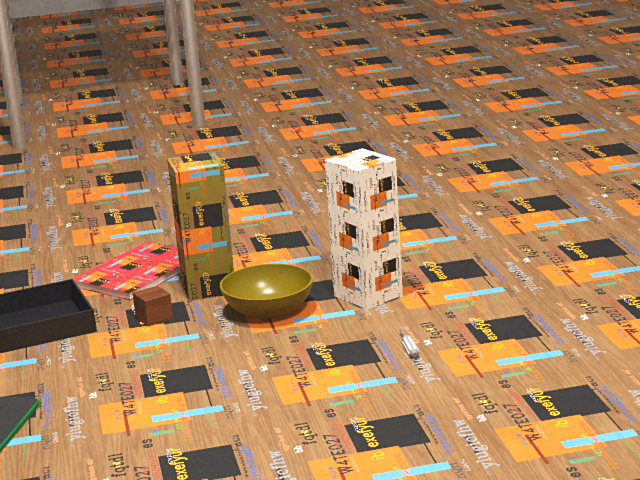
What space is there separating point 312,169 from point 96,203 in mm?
411

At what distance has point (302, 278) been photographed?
6.593 feet

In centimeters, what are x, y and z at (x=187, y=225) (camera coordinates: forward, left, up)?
(200.0, 19.4, 2.1)

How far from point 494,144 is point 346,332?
87.8 cm

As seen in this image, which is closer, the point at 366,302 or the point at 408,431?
the point at 408,431

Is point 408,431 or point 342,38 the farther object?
point 342,38

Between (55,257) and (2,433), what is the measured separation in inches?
24.13

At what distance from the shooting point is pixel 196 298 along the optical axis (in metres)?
2.04

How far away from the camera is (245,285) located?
6.643 feet

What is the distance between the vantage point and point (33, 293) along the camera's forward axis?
2045 millimetres

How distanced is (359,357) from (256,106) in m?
1.31

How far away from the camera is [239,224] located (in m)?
2.34

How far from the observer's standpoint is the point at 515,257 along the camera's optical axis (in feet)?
6.94

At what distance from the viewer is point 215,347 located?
6.184 ft

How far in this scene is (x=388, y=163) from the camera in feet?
6.30

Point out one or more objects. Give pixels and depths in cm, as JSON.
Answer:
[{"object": "book", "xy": [132, 271], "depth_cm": 213.7}, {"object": "screwdriver", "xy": [409, 345], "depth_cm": 181.9}]

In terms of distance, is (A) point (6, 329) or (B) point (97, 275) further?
(B) point (97, 275)

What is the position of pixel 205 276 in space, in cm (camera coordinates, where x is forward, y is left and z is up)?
(203.4, 17.0, -5.4)
